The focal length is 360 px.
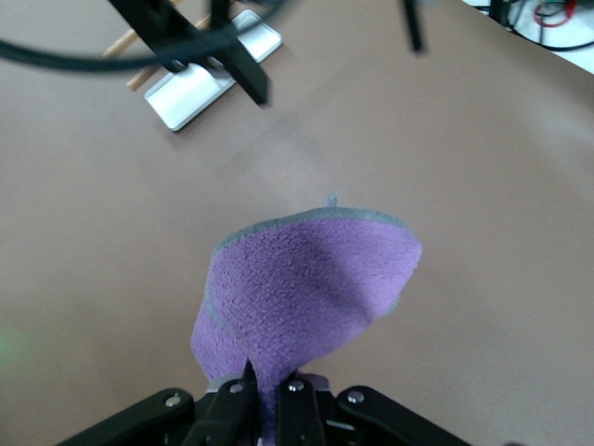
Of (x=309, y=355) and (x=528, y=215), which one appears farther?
(x=528, y=215)

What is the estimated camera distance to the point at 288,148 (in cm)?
53.3

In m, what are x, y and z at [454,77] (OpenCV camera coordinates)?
(0.220, -0.209, 0.507)

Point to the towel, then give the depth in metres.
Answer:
(306, 289), 0.131 metres

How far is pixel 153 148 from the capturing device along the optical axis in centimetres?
59.3

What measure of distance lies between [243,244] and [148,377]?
1.400 feet

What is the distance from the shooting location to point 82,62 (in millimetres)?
282

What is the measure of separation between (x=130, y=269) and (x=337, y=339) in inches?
18.77

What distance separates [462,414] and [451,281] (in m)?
0.14

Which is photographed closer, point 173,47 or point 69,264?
point 173,47

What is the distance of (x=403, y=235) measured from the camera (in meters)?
0.14

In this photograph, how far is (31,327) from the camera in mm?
539

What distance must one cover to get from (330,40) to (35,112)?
581 mm

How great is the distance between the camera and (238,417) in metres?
0.10

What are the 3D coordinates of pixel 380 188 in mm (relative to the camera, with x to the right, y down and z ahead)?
(108, -49, 481)

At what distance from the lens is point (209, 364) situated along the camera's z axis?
0.496ft

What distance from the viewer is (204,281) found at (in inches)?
19.60

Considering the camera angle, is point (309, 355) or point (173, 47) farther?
point (173, 47)
